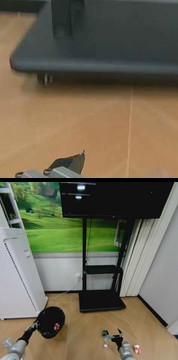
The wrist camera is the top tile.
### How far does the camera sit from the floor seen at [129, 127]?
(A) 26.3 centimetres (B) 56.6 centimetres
B

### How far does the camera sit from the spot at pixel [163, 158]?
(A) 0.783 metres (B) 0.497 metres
B

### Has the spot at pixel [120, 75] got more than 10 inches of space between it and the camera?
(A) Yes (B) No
A

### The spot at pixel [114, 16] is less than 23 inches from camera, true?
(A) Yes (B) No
B

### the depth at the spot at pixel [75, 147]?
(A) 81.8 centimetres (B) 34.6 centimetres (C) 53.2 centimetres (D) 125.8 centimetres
C

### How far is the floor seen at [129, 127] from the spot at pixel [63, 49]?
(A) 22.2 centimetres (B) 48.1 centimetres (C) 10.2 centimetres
A

